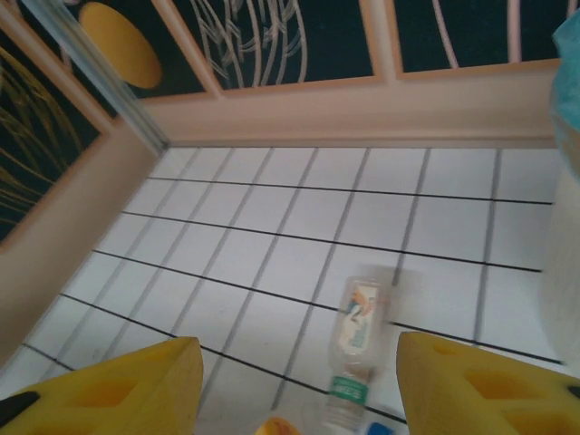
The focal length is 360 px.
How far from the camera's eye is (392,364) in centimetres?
40.2

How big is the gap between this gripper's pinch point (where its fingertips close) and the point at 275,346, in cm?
39.7

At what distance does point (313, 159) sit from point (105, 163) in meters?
0.490

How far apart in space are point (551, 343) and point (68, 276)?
792 millimetres

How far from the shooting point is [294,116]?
0.689 m

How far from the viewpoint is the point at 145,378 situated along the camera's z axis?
6.8 cm

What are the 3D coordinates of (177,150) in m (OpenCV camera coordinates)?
(-0.268, -0.168, 0.852)

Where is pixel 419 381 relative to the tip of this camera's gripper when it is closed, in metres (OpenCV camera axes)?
(0.026, 0.001, -0.015)

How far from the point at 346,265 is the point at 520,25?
1.197ft

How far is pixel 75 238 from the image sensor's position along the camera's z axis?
760 millimetres

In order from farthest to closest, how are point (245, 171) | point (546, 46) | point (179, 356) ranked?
point (245, 171), point (546, 46), point (179, 356)

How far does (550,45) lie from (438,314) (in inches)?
13.94

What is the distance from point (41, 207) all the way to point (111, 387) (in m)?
0.791

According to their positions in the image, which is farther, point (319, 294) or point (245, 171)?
point (245, 171)

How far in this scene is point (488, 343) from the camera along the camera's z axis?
381 millimetres

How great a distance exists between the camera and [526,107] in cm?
50.3

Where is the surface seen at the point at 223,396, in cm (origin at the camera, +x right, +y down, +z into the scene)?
(-8.4, 22.2, 45.1)

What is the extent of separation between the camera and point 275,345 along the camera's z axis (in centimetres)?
46.8

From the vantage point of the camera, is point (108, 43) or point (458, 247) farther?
point (108, 43)

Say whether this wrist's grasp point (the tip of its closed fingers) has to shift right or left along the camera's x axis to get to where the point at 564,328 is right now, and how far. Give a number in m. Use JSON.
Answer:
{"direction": "right", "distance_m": 0.238}

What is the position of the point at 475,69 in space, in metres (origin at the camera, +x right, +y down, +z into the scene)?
(0.255, -0.209, 0.488)

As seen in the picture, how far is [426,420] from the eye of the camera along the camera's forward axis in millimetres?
75

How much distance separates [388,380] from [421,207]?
0.795 ft

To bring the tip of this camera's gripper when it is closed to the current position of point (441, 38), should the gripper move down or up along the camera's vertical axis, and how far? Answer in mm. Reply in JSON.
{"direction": "up", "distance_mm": 277}

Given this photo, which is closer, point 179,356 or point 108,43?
point 179,356

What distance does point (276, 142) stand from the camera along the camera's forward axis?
2.391 ft

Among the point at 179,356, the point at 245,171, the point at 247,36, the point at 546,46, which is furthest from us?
the point at 245,171
